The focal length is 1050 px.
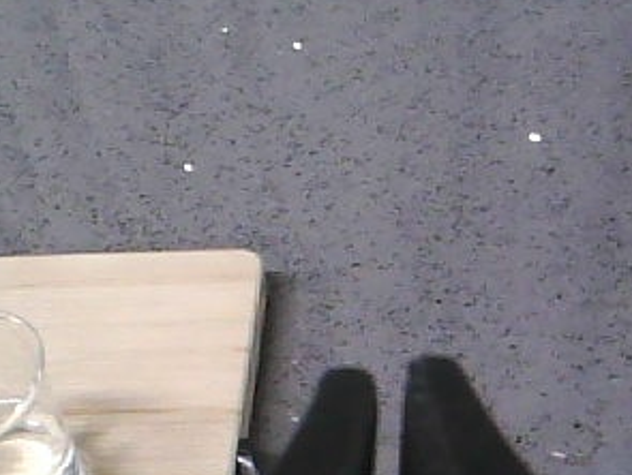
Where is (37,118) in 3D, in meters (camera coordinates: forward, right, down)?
(0.501, -0.130, -0.056)

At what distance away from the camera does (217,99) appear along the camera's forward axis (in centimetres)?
49.9

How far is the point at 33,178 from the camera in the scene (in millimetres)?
469

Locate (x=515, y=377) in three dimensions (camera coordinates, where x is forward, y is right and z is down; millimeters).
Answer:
(364, 69, 49)

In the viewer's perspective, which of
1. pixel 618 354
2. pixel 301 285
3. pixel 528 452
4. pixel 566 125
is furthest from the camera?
pixel 566 125

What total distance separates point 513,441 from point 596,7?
0.271m

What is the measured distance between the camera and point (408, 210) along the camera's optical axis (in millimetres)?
430

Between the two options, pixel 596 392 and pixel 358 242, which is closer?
pixel 596 392

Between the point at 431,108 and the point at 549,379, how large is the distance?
161 mm

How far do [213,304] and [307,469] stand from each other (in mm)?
288

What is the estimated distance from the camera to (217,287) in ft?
1.258

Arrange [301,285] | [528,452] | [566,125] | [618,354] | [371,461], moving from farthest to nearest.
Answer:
[566,125], [301,285], [618,354], [528,452], [371,461]

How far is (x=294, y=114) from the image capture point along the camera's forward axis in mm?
485

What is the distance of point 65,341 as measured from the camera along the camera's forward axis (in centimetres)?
37.3

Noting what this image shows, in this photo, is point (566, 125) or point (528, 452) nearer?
point (528, 452)

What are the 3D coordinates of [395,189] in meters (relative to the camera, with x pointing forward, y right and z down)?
(0.440, 0.033, -0.020)

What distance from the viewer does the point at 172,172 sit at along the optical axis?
0.462m

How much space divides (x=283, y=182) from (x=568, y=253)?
125 millimetres

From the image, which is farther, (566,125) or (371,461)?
(566,125)

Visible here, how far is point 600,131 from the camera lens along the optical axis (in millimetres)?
456

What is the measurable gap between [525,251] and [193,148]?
0.159m

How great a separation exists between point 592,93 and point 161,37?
221 mm

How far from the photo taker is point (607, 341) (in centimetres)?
37.1
